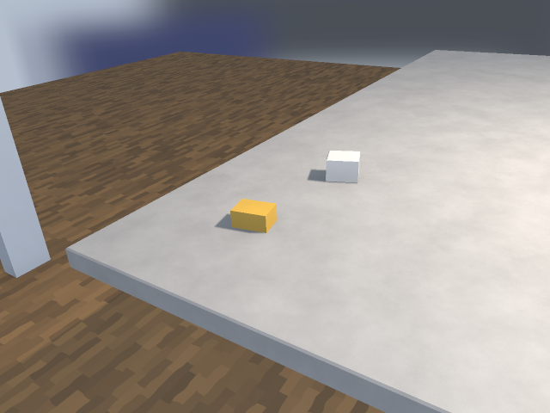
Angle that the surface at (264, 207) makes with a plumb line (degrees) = 90
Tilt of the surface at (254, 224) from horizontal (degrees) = 90
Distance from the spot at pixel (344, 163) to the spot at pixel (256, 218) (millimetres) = 184
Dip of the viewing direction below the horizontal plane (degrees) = 27
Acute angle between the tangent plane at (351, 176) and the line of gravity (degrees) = 0
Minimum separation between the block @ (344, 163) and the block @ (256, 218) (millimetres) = 134
